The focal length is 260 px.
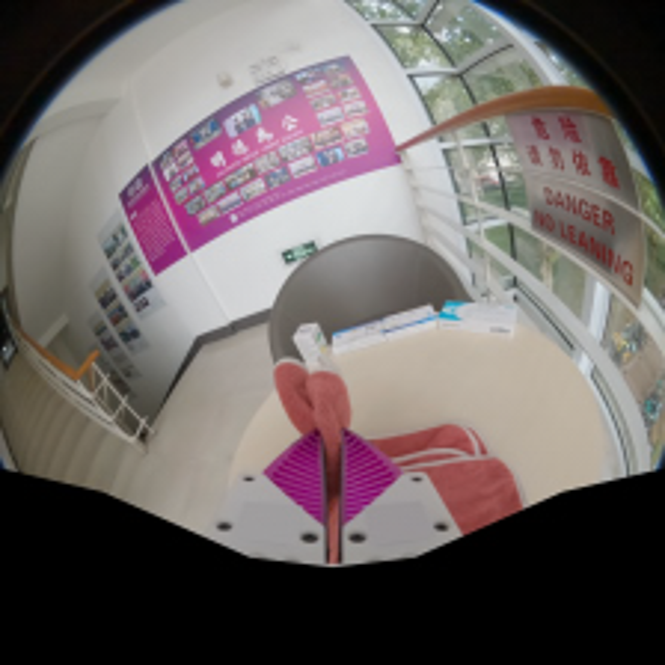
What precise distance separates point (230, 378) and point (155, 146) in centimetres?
254.4

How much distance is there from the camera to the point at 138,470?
1.496 m

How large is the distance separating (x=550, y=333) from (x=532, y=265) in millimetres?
656

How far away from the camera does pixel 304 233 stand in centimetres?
220.1

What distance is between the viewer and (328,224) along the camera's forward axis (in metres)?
2.131

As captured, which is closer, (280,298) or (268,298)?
(280,298)

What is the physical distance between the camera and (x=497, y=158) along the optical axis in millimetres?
1526

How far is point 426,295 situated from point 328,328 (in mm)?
439

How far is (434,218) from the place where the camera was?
6.300 ft

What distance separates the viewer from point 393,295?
1.086m

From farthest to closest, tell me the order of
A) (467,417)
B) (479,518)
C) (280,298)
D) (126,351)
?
(126,351) → (280,298) → (467,417) → (479,518)

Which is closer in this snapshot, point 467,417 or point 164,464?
point 467,417

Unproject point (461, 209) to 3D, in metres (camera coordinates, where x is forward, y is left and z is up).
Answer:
(1.936, -1.154, 1.096)

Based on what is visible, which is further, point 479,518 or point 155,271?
point 155,271

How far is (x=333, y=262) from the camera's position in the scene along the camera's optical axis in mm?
1116

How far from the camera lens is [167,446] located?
65.79 inches

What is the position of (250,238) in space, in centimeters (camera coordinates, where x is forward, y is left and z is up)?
(225.8, 77.2, 87.2)

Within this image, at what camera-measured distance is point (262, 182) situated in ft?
6.305

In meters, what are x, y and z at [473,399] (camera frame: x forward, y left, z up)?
(0.327, -0.203, -0.098)

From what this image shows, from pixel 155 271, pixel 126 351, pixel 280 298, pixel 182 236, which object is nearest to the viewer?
pixel 280 298

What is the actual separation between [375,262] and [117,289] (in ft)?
11.592

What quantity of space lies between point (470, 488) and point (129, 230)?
11.316 ft

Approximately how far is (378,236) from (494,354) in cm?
85.2
